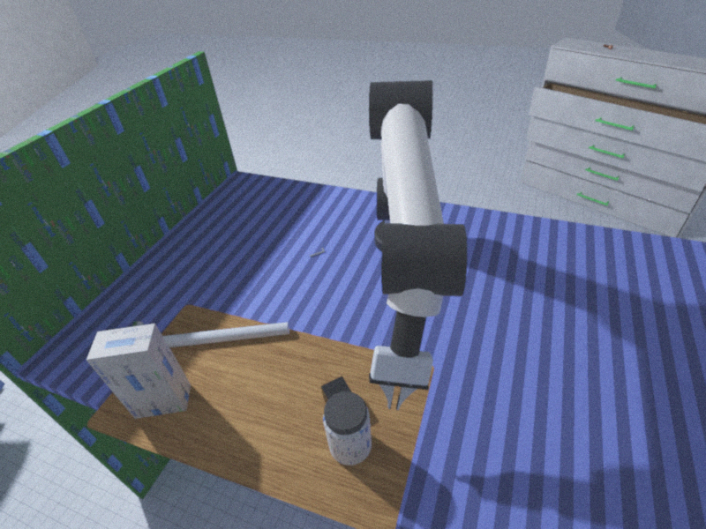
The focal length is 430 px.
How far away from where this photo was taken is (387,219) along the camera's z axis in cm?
101.2

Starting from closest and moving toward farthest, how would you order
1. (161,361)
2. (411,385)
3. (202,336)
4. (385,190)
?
(411,385) < (161,361) < (202,336) < (385,190)

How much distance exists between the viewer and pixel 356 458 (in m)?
0.667

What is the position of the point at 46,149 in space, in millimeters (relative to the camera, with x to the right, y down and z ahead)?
(-604, -227, 840)

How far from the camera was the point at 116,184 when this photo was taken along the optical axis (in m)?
1.007

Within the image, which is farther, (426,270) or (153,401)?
(153,401)

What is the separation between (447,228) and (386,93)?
30.4 centimetres

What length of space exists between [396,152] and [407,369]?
333 mm

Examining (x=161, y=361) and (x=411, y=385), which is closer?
(x=411, y=385)

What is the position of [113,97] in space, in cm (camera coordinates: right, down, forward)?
(-54.1, -37.8, 96.3)

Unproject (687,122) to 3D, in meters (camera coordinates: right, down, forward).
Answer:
(1.319, -0.558, 1.679)

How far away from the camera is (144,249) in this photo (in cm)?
112.4

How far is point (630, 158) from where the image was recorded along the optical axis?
1.926 metres

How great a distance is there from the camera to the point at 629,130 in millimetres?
1838

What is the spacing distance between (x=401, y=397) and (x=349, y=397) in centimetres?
7.9

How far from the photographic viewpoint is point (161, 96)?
1.079m

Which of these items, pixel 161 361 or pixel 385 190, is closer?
pixel 161 361

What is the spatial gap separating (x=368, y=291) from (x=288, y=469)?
1.364ft

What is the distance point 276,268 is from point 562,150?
180.9 centimetres

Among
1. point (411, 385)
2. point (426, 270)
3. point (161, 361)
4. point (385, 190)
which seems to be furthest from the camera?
point (385, 190)

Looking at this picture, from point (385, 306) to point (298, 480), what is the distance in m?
0.393

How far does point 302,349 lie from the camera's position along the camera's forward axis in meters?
0.863

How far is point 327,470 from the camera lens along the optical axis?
683 millimetres
